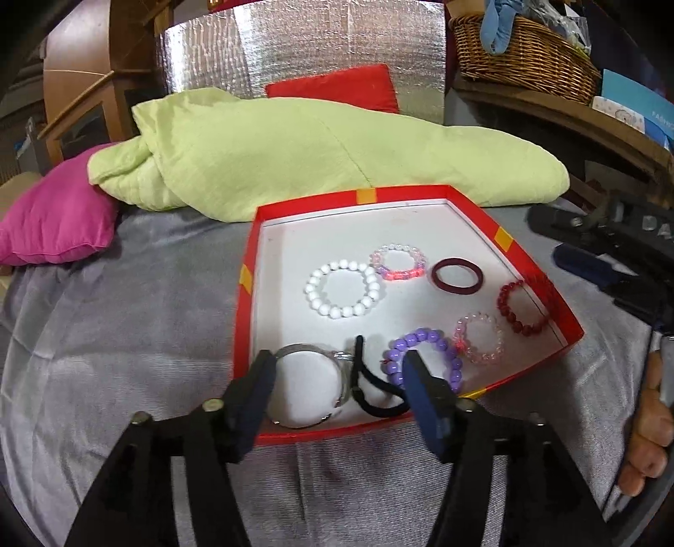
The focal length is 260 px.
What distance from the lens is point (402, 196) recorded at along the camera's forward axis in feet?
1.052

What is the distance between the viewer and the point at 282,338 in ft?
0.649

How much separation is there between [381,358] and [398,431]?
0.054 m

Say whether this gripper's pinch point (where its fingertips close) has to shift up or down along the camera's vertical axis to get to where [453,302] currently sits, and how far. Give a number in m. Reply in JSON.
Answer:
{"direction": "up", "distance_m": 0.023}

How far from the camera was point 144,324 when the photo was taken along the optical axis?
0.218 meters

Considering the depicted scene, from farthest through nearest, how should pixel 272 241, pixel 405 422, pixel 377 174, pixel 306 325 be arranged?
pixel 377 174
pixel 272 241
pixel 306 325
pixel 405 422

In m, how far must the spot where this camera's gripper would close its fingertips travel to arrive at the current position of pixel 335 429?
0.041

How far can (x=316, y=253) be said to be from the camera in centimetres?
26.8

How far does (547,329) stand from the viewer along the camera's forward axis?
0.171 meters

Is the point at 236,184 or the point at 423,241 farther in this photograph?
the point at 236,184

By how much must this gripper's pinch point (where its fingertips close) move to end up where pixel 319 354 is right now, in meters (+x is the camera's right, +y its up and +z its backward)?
(-0.012, -0.014, -0.054)

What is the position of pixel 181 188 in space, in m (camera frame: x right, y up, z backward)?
(-0.205, 0.133, -0.278)

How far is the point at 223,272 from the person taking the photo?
10.62 inches

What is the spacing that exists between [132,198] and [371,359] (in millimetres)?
416

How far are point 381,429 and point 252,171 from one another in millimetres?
315

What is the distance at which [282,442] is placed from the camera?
13.5 centimetres

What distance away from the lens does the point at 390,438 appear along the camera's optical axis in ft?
0.455

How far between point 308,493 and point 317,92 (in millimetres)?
901

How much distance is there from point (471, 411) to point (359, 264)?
0.598 ft

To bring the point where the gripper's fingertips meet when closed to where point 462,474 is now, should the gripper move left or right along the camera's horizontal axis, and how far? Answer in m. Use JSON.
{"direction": "right", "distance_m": 0.031}

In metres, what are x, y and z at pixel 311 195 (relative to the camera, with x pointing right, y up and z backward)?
(-0.033, 0.124, -0.328)

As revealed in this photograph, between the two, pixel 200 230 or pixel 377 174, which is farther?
pixel 200 230

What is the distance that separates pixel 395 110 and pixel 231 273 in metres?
0.762

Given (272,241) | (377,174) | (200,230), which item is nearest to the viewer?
(272,241)

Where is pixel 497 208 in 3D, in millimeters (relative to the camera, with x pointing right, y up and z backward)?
(259, 130, -345)

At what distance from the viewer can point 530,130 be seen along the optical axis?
2.257ft

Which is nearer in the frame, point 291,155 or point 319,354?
point 319,354
